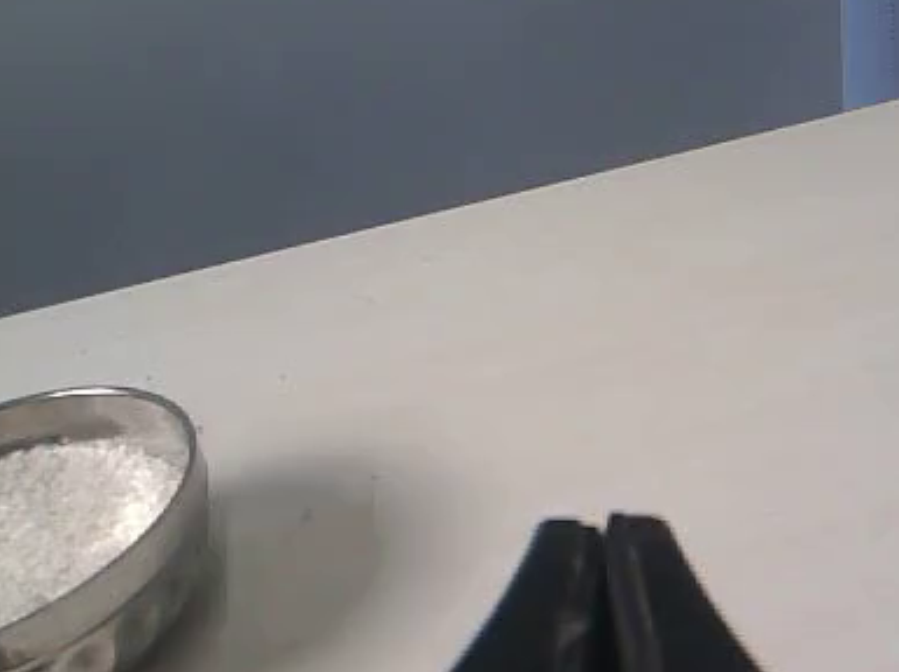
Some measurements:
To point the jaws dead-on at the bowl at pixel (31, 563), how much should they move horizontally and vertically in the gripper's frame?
Left by 19.4 centimeters / down by 15.3 centimeters
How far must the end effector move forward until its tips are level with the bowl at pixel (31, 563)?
24.0 centimeters
